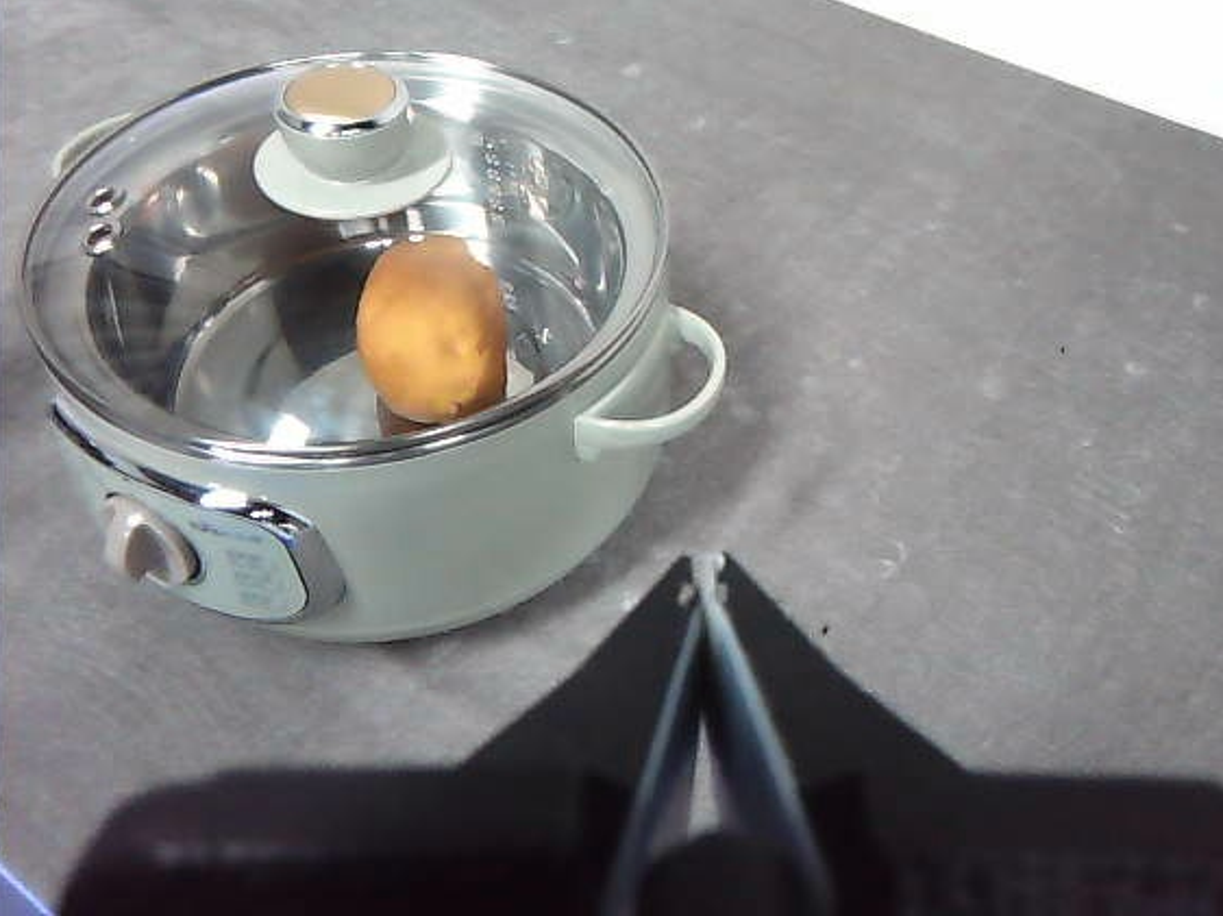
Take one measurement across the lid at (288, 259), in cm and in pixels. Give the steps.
Real span ≈ 23.2 cm
Opposite edges: (21, 272), (665, 242)
Span in pixels = √((665 − 21)² + (272 − 242)²) = 645 px
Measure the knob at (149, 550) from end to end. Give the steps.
Real span ≈ 3.4 cm
Opposite edges: (107, 522), (190, 577)
Span in pixels = √((190 − 107)² + (577 − 522)²) = 100 px
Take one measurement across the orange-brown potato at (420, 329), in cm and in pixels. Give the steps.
Real span ≈ 5.9 cm
Opposite edges: (357, 329), (505, 329)
Span in pixels = 505 − 357 = 148 px
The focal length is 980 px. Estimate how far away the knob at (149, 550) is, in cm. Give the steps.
Depth = focal length × real span ÷ span in pixels = 980 × 3.4 ÷ 100 = 33.3 cm
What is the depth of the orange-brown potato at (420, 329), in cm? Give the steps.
Depth = focal length × real span ÷ span in pixels = 980 × 5.9 ÷ 148 = 39.1 cm
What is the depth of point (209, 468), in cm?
31.5
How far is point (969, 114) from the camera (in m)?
0.72
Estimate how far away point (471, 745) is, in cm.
39.0
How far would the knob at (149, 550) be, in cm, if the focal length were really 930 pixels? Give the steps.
Depth = focal length × real span ÷ span in pixels = 930 × 3.4 ÷ 100 = 31.6 cm
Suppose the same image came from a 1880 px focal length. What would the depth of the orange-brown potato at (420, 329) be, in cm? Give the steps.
Depth = focal length × real span ÷ span in pixels = 1880 × 5.9 ÷ 148 = 74.9 cm
